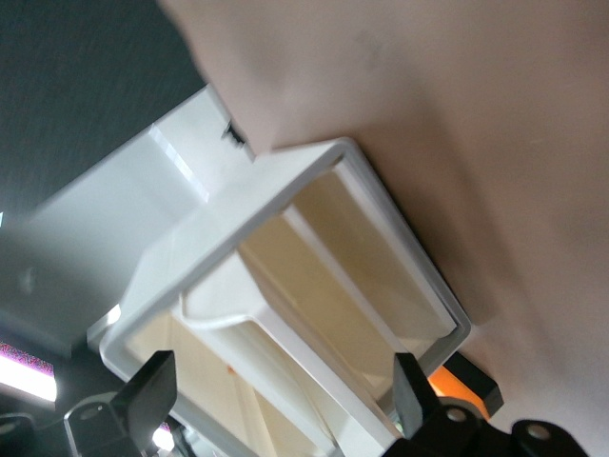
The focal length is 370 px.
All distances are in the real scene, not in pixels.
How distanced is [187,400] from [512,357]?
13.62 inches

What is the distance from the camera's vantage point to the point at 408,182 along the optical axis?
1.076ft

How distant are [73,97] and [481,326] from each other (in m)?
2.701

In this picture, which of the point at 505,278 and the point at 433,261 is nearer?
the point at 505,278

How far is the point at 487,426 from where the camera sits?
0.107 meters

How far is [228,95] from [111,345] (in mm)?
465

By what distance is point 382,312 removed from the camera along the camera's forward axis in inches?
16.52

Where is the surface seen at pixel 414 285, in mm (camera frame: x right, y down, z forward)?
(127, 62, 438)

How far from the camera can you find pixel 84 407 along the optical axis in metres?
0.108

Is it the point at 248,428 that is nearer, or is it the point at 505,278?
the point at 505,278

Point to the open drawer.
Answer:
(314, 268)

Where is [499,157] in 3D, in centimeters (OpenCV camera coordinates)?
(11.3, -4.4, 21.6)

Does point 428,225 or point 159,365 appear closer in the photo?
point 159,365

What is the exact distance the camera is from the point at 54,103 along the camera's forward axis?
7.444 ft

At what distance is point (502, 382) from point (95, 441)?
523 millimetres

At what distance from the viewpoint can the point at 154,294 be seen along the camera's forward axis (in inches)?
12.85

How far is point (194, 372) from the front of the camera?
1.354 feet

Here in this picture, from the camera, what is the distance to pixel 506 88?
0.180 metres
